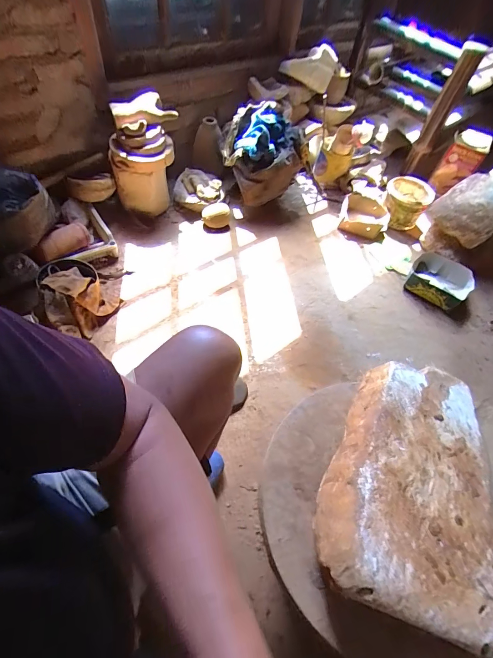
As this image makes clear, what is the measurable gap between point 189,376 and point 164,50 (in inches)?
48.73

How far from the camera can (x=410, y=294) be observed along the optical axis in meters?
1.141

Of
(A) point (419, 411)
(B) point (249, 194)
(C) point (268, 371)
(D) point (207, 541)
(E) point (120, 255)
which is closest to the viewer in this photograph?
(D) point (207, 541)

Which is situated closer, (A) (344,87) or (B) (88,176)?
(B) (88,176)

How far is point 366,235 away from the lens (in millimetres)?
1277

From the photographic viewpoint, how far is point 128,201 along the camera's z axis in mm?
1154

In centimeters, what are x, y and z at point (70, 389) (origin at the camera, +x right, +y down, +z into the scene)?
(-12.4, 4.3, 22.9)

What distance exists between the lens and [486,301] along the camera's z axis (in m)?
1.127

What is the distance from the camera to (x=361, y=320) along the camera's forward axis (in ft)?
3.510

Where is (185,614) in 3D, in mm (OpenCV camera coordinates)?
(-41, 191, 218)

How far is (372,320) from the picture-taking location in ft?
3.526

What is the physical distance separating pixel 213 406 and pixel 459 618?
1.152ft

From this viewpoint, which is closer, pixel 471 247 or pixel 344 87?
pixel 471 247

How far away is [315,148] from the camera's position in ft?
4.692

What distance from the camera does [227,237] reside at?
1194 millimetres

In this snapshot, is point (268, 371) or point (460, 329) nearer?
point (268, 371)

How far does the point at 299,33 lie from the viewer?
4.158 ft

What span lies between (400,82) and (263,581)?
6.338ft

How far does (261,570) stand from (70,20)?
1.223 m

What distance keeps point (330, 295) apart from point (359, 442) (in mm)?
708

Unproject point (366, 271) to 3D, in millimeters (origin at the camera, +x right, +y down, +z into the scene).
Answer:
(435, -207, 1179)

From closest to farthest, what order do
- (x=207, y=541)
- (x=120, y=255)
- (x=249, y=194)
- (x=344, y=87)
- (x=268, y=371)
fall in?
(x=207, y=541) < (x=268, y=371) < (x=120, y=255) < (x=249, y=194) < (x=344, y=87)

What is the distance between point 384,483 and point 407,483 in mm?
35
